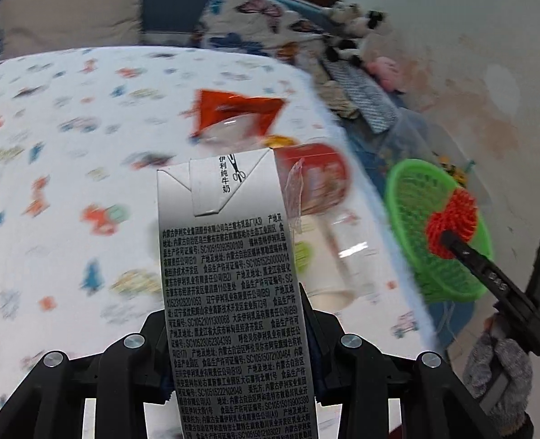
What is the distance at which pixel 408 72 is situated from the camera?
1078 mm

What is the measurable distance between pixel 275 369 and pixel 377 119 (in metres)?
1.147

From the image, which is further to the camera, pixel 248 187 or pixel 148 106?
pixel 148 106

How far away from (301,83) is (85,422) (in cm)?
63.5

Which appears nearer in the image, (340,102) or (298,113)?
(298,113)

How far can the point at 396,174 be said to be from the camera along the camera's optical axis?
42.2 cm

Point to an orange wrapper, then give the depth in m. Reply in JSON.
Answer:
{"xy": [235, 111], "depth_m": 0.300}

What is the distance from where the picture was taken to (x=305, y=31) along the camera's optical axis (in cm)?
106.6

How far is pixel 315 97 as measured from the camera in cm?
52.3

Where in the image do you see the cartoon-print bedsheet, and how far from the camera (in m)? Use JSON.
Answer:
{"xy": [37, 193], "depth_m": 0.216}

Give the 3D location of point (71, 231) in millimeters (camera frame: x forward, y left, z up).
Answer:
(214, 186, -11)

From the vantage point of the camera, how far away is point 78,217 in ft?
0.736

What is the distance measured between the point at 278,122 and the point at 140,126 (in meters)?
0.210

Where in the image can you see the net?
[456, 210]

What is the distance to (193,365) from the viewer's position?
0.235 ft

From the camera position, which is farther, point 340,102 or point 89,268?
point 340,102

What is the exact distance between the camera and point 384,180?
98.0 centimetres

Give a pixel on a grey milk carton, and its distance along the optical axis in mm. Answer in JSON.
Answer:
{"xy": [232, 287], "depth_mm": 79}

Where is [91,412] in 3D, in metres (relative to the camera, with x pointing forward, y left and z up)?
(0.143, 0.133, -0.152)

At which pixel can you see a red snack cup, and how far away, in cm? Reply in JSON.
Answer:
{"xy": [324, 169], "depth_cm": 24.3}

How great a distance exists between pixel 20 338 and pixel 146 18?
122.0 centimetres

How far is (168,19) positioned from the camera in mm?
899
